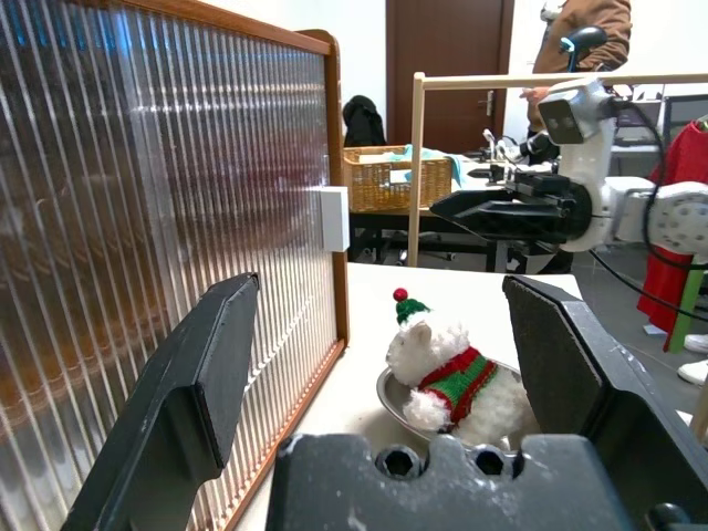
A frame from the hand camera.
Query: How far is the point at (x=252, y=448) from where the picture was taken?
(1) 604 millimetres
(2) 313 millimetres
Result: (2) 313 millimetres
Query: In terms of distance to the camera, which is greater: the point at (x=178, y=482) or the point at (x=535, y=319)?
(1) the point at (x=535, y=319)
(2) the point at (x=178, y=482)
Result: (1) the point at (x=535, y=319)
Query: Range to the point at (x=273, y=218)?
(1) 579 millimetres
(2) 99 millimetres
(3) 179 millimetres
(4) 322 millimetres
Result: (4) 322 millimetres
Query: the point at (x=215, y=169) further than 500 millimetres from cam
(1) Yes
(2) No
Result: (2) No
